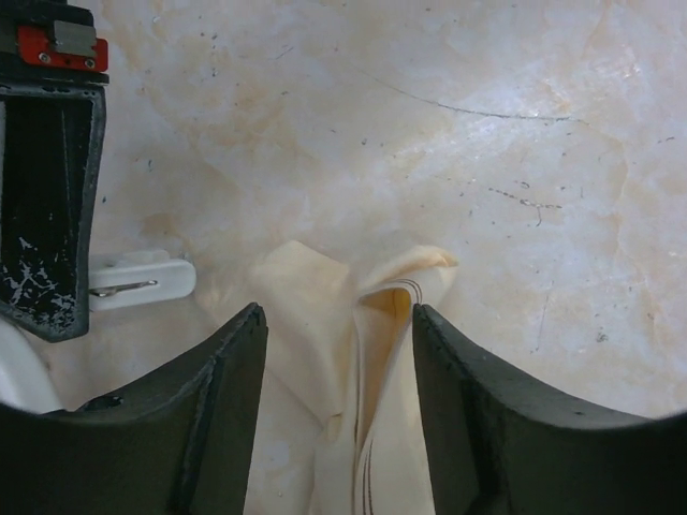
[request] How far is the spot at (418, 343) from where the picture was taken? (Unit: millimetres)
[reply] 138 millimetres
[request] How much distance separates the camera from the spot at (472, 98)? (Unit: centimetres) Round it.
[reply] 22 centimetres
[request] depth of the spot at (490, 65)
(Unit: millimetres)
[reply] 217 millimetres
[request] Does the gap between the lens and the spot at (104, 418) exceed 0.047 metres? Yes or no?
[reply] yes
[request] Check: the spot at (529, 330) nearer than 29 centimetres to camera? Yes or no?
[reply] yes
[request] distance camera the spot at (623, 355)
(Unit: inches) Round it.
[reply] 8 inches
